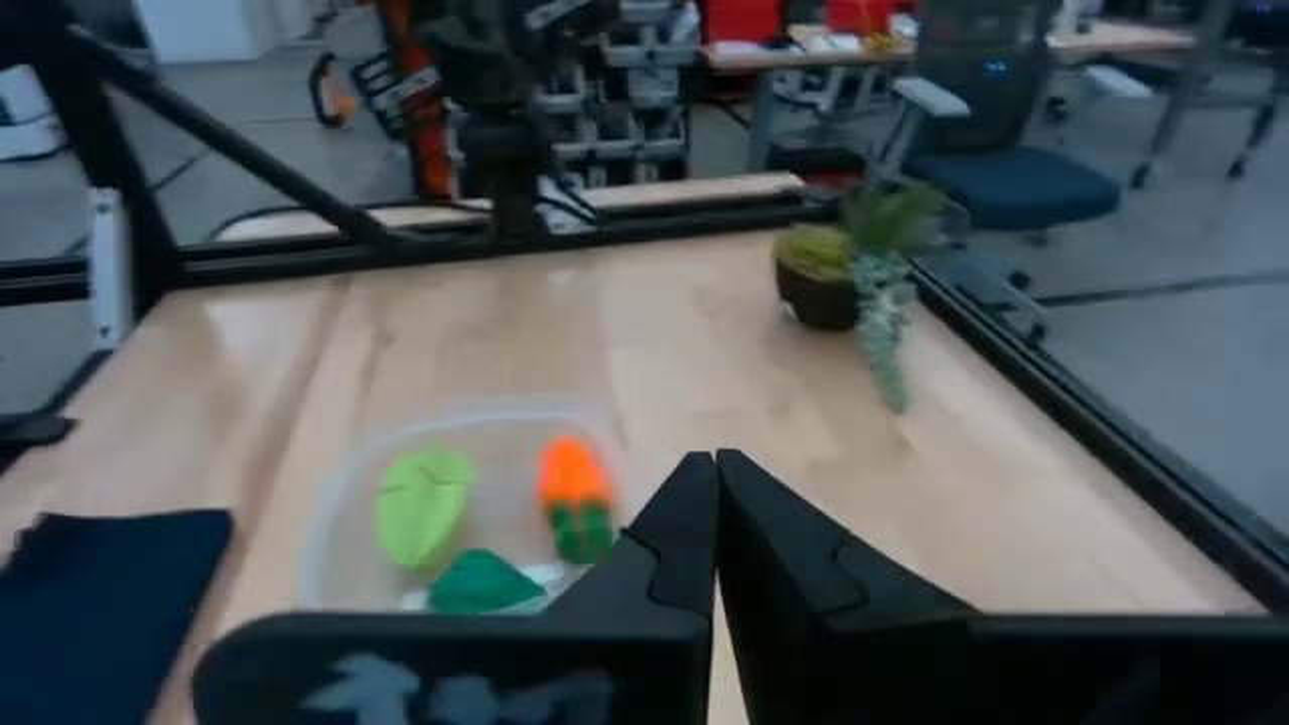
Q1. Before the grasp: does the toy carrot @ (x=575, y=490) fit within a 6 cm grip aperture? Write 1 for yes and 0 for no.
A1. 1

Q2. what is distance of the toy carrot @ (x=575, y=490) to the camera
A2. 36.2 cm.

